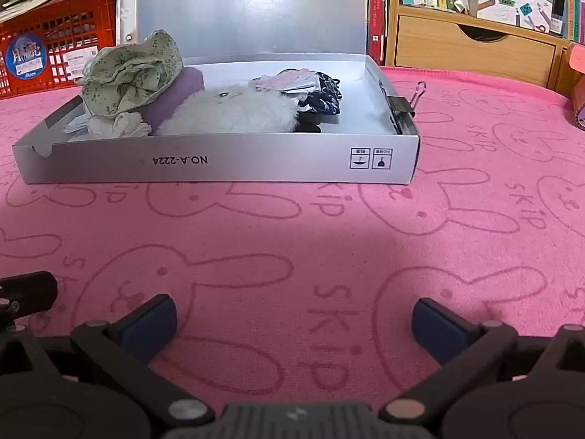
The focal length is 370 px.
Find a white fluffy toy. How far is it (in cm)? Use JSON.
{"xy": [232, 112], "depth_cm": 24.2}
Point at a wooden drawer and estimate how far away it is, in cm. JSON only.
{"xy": [470, 44], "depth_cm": 41.8}
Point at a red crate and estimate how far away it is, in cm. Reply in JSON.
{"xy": [37, 49], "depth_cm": 44.0}
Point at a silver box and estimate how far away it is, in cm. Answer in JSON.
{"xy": [217, 164], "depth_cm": 23.3}
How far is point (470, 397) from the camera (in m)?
0.06
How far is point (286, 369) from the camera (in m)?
0.14
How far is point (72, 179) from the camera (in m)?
0.24
